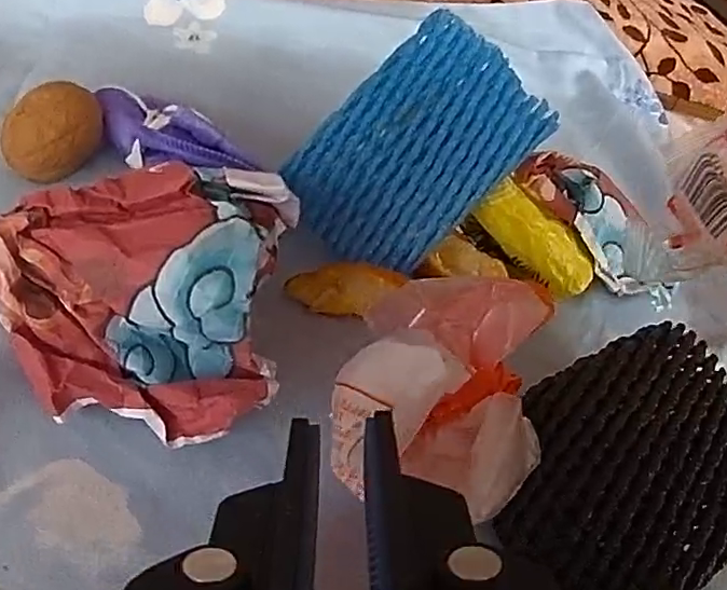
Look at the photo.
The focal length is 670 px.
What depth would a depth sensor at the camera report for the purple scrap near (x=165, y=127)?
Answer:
8.3 inches
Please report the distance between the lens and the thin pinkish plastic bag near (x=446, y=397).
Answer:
6.0 inches
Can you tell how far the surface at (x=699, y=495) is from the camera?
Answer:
6.6 inches
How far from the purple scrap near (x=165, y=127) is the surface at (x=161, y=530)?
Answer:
5.1 inches
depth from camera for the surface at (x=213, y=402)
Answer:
6.4 inches
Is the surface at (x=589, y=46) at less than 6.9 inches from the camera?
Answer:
no
